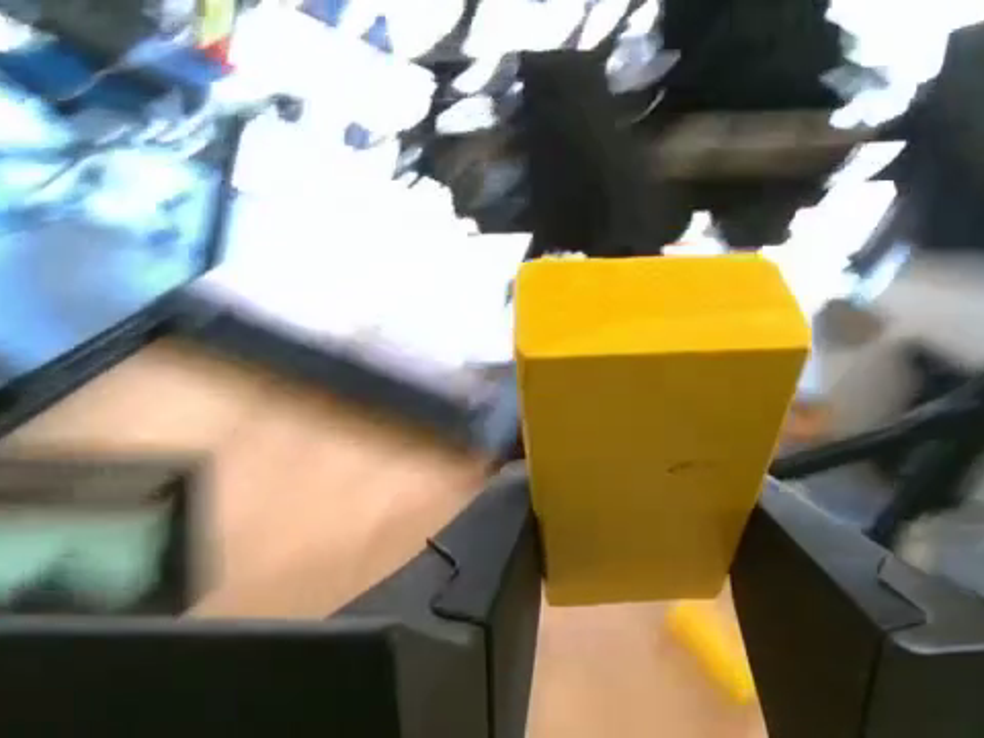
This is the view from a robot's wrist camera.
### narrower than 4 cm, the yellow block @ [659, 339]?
yes

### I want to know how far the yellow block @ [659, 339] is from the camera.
It's about 2.7 in away.

